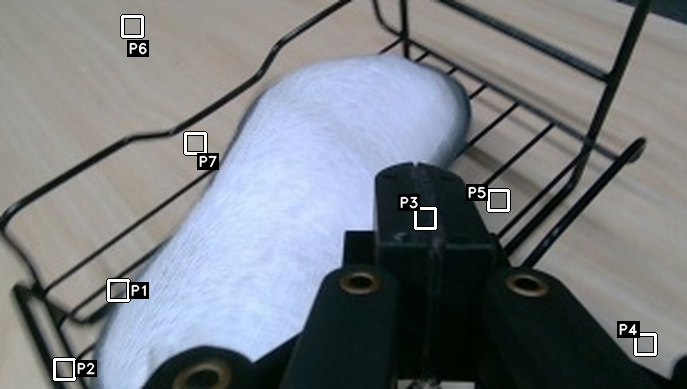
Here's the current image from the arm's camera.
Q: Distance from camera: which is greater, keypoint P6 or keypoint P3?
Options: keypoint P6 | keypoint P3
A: keypoint P6
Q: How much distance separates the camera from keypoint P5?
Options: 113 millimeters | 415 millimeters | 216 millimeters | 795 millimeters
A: 216 millimeters
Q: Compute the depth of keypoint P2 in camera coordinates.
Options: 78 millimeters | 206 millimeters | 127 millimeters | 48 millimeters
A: 206 millimeters
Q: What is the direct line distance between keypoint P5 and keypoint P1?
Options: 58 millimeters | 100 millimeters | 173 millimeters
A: 173 millimeters
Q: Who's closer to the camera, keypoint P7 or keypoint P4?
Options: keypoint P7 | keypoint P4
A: keypoint P4
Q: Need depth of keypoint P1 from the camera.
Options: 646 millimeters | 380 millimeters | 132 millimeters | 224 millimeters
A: 224 millimeters
